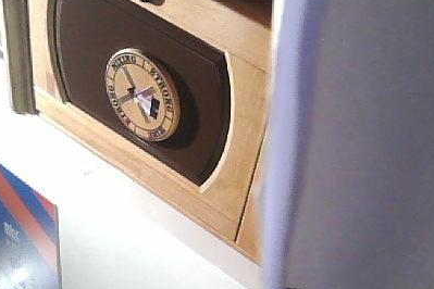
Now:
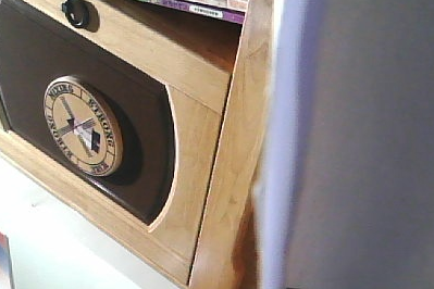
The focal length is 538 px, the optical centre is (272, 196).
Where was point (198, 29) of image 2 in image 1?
[258, 0]
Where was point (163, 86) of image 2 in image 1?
[223, 53]
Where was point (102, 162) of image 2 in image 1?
[160, 127]
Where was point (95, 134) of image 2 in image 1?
[154, 101]
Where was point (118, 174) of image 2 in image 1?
[173, 138]
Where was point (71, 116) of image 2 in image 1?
[132, 85]
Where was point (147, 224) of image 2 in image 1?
[198, 185]
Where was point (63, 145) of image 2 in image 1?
[122, 113]
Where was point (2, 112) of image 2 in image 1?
[61, 85]
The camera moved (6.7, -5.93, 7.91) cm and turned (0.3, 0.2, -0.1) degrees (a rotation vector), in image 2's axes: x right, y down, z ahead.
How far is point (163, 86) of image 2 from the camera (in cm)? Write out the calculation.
Match in image 1: (223, 53)
Lens distortion: small
Without the rotation = (223, 53) rotated by (-0.3, -0.2, 0.1) degrees = (221, 56)
Disparity in x = 221 - 163 = 58 px
Pixels from centre = 221 - 272 = -51 px
Depth = (focal length * move right - pixels from centre * move ahead) / disparity = (538 * 6.7 - (-51) * 7.91) / 58 = (3604.6 - (-403.41)) / 58 = 4008.01 / 58 = 69.1 cm
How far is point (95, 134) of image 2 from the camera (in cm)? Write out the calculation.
Match in image 1: (154, 101)
Lens distortion: small
Without the rotation = (154, 101) rotated by (-0.3, -0.2, 0.1) degrees = (152, 104)
Disparity in x = 152 - 95 = 57 px
Pixels from centre = 152 - 272 = -120 px
Depth = (focal length * move right - pixels from centre * move ahead) / disparity = (538 * 6.7 - (-120) * 7.91) / 57 = (3604.6 - (-949.2)) / 57 = 4553.8 / 57 = 79.9 cm
